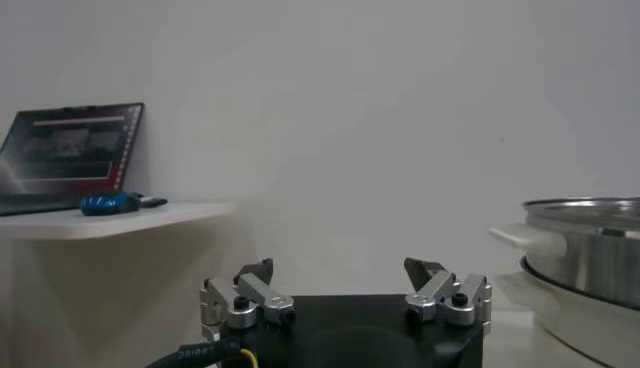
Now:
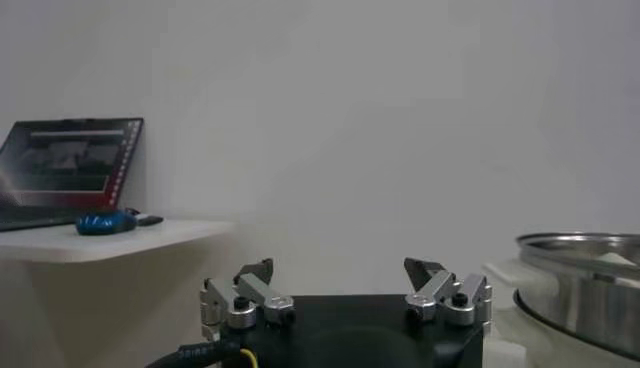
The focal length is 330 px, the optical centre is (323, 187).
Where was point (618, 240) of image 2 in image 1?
[629, 204]
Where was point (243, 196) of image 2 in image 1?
[246, 178]
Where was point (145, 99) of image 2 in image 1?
[144, 84]
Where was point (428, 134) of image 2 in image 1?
[431, 107]
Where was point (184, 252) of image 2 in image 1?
[189, 236]
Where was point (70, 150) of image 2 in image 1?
[72, 138]
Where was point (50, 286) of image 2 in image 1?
[61, 273]
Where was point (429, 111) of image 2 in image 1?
[431, 84]
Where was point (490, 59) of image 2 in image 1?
[493, 27]
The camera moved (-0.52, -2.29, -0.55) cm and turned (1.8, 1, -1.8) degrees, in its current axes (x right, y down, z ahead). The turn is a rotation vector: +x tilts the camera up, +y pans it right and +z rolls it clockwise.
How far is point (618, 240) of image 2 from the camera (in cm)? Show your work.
Match in image 1: (629, 204)
Lens distortion: small
With the camera's turn undone = (629, 204) rotated by (-1.8, -1, 1.8) degrees = (618, 223)
Parallax in y = 223 − 240 = -17 px
Pixels from centre = 223 − 187 = 36 px
Depth = (focal length × move down − pixels from centre × move ahead) / parallax = (330 × (-2.29) − 36 × (-0.55)) / (-17) = (-755.7 − (-19.8)) / (-17) = -735.9 / (-17) = 43.3 cm
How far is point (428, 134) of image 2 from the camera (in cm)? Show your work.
Match in image 1: (431, 107)
Lens distortion: small
With the camera's turn undone = (431, 107) rotated by (-1.8, -1, 1.8) degrees = (426, 122)
Parallax in y = 122 − 134 = -12 px
Pixels from centre = 122 − 187 = -65 px
Depth = (focal length × move down − pixels from centre × move ahead) / parallax = (330 × (-2.29) − (-65) × (-0.55)) / (-12) = (-755.7 − 35.75) / (-12) = -791.45 / (-12) = 66.0 cm
